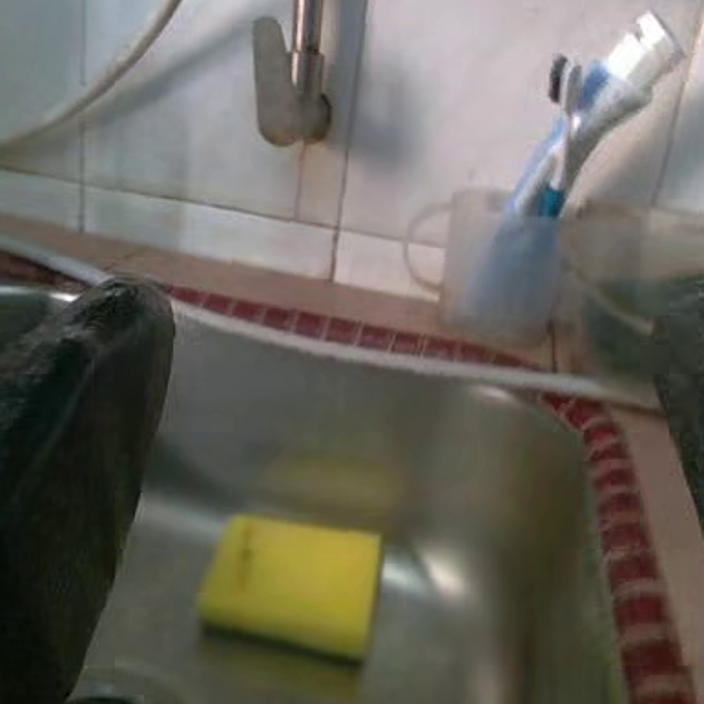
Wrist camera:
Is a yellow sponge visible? Yes.
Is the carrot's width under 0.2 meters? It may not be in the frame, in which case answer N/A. N/A
